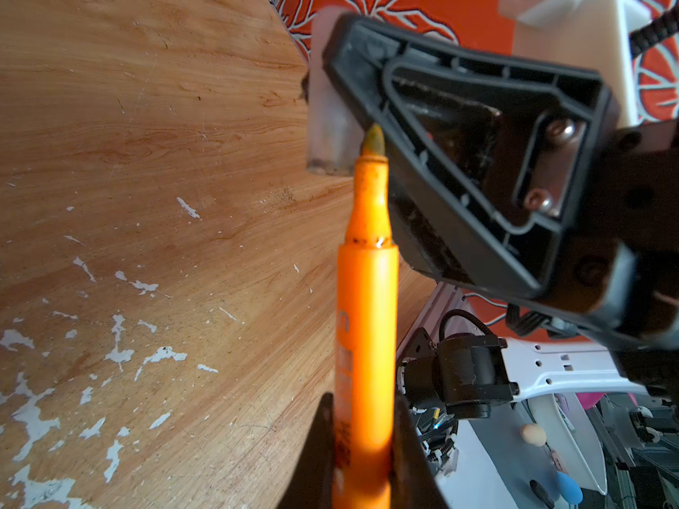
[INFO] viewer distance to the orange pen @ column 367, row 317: 6.6 centimetres
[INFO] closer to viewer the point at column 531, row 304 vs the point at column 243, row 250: The point at column 531, row 304
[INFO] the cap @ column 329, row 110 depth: 7.2 centimetres
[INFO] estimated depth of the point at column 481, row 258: 8.0 centimetres
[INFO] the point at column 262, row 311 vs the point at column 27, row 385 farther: The point at column 262, row 311
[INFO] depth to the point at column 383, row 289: 6.6 centimetres
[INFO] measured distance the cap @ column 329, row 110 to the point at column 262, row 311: 28.5 centimetres
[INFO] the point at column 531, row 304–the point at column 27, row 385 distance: 29.9 centimetres
